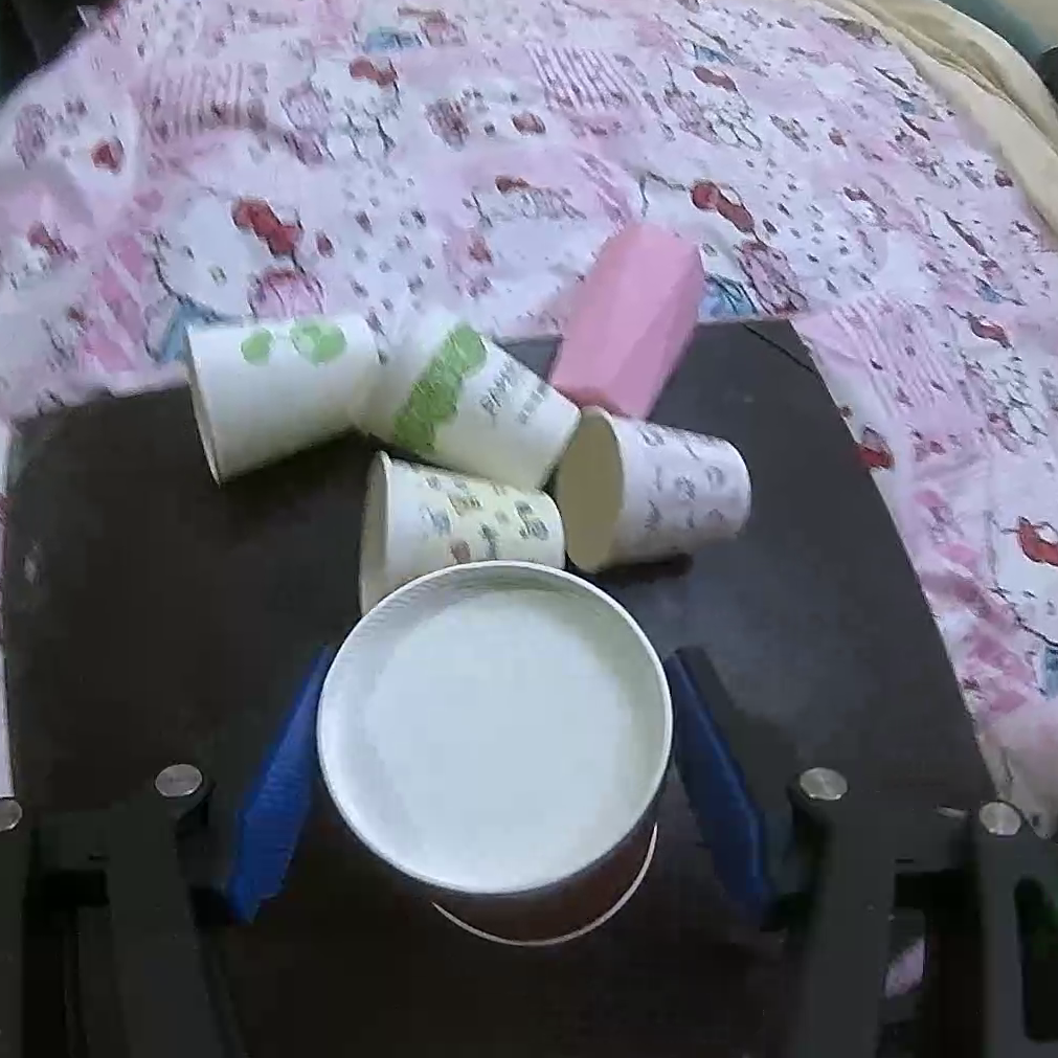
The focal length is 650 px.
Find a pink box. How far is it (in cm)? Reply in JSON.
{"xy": [631, 323], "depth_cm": 30.7}
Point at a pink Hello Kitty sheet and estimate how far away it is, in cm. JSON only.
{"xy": [271, 135], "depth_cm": 40.2}
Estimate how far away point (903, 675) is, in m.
0.30
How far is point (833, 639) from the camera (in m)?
0.31
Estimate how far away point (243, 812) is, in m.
0.07
